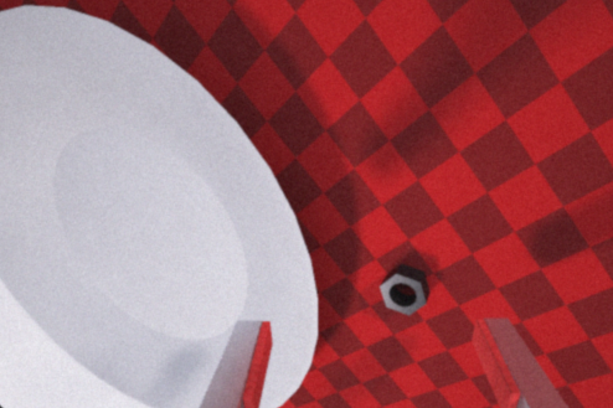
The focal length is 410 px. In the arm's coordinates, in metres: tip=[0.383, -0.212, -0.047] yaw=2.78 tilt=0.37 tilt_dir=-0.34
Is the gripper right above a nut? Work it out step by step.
Nut: at (401, 298)
Where the gripper would land: (401, 272)
Error right in the image ≈ 0.002 m
Error up in the image ≈ -0.010 m
Image right, in the arm's axes = (cos(yaw), sin(yaw)) = (cos(2.78), sin(2.78)) = (-0.935, 0.354)
Image up, in the arm's axes = (-sin(yaw), cos(yaw)) = (-0.354, -0.935)
Move = error right · image right + error up · image up = 0.002 · (-0.935, 0.354) + (-0.010) · (-0.354, -0.935) = (0.002, 0.010) m
New position = tip + move = (0.383, -0.212) + (0.002, 0.010) = (0.385, -0.202) m
Length of the move = √(0.002² + 0.010²) = 0.010 m
Lined up (within 0.02 m)? 0.010 < 0.02, so yes
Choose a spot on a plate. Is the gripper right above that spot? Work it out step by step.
Plate: at (125, 207)
Where the gripper would land: (401, 272)
Error right in the image ≈ -0.130 m
Error up in the image ≈ 0.008 m
Image right, in the arm's axes = (cos(yaw), sin(yaw)) = (cos(2.78), sin(2.78)) = (-0.935, 0.354)
Image up, in the arm's axes = (-sin(yaw), cos(yaw)) = (-0.354, -0.935)
Move = error right · image right + error up · image up = -0.130 · (-0.935, 0.354) + 0.008 · (-0.354, -0.935) = (0.119, -0.053) m
New position = tip + move = (0.383, -0.212) + (0.119, -0.053) = (0.502, -0.265) m
Length of the move = √(0.119² + (-0.053)²) = 0.130 m
Lined up (within 0.02 m)? 0.130 ≥ 0.02, so no
